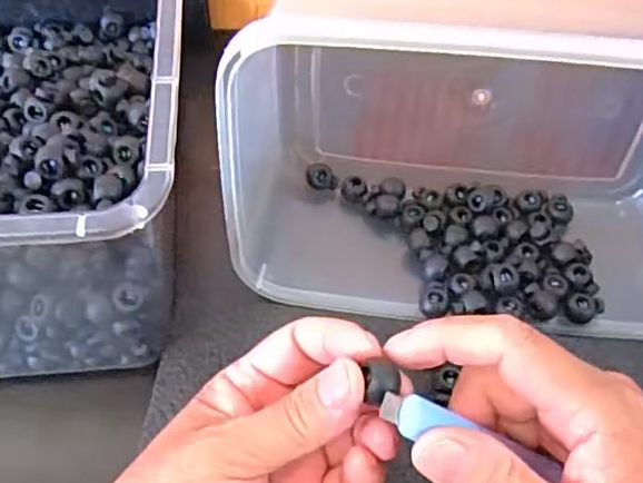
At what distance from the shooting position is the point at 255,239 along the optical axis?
1.143ft

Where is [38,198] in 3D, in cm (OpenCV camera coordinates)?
(-12.5, -1.9, 30.2)

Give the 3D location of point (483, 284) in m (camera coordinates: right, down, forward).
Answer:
(0.083, 0.022, 0.351)

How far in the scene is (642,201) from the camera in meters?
0.384

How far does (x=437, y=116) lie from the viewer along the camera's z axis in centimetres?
37.5

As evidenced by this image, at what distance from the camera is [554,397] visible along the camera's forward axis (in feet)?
0.711

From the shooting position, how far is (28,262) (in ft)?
0.986

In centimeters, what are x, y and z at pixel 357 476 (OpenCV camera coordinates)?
(1.2, 8.1, 23.4)

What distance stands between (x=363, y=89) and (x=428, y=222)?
8.1 cm

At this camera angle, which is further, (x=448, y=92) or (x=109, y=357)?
(x=448, y=92)

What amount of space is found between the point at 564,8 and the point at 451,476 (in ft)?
0.696

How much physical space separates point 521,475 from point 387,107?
21.9cm

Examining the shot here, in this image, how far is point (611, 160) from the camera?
14.99 inches

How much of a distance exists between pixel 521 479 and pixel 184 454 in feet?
0.358

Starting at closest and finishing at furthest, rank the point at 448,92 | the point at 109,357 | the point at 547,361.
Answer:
the point at 547,361 → the point at 109,357 → the point at 448,92

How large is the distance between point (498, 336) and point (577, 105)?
189mm

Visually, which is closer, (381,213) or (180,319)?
(180,319)

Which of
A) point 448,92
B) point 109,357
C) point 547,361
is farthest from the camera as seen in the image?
point 448,92

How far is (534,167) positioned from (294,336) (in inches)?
7.99

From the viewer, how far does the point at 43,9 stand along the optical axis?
1.541 ft

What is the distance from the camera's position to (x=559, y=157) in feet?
1.265

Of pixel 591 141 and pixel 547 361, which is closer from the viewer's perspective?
pixel 547 361

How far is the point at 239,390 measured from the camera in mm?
260
